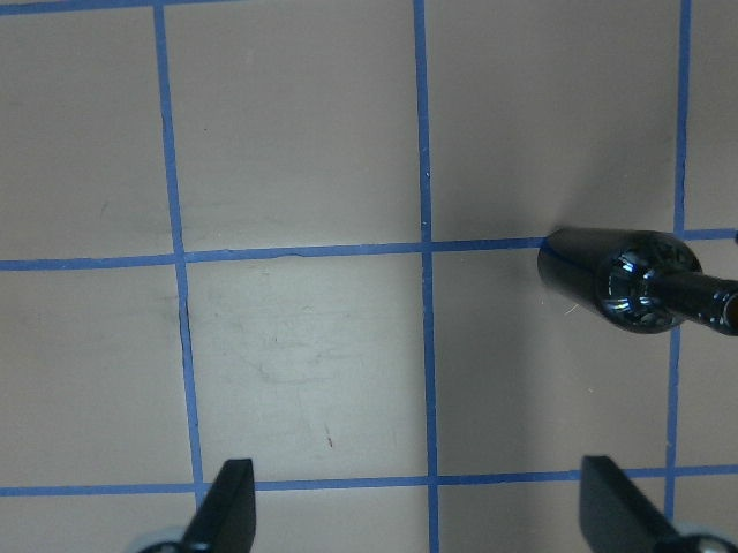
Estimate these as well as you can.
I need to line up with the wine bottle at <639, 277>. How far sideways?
right by 16.2 centimeters
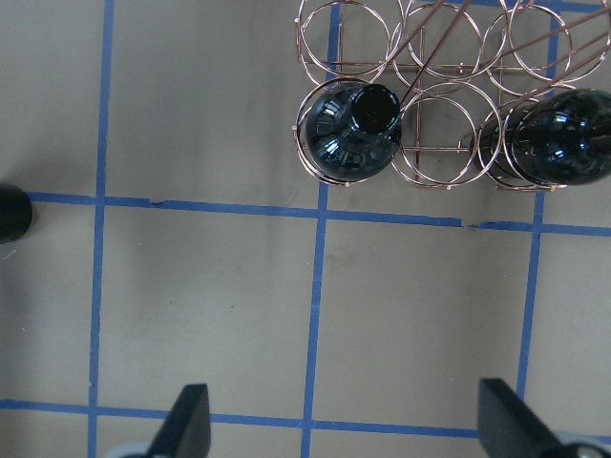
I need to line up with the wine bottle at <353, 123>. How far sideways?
right by 1.2 centimeters
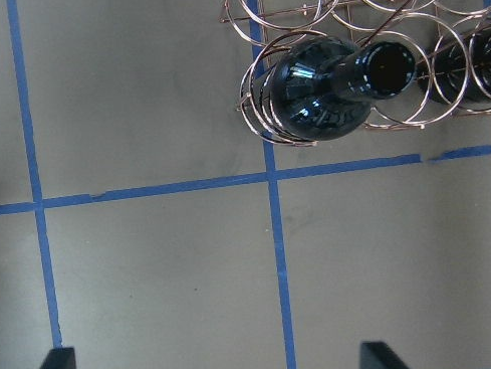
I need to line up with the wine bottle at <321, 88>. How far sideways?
right by 7.5 centimeters
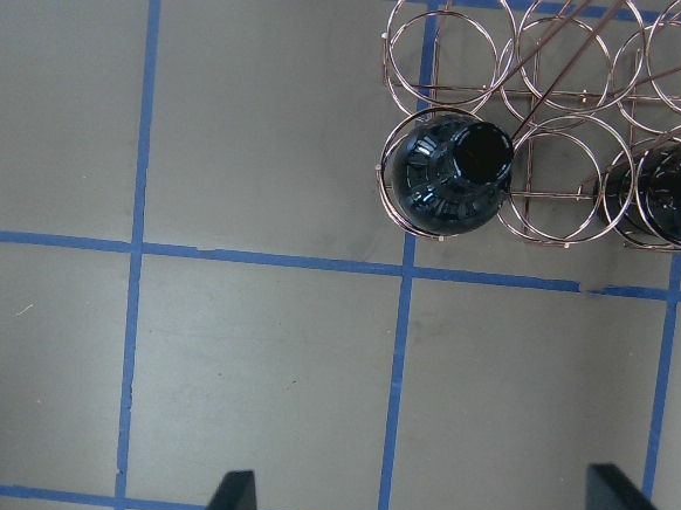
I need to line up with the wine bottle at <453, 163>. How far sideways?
right by 2.0 centimeters
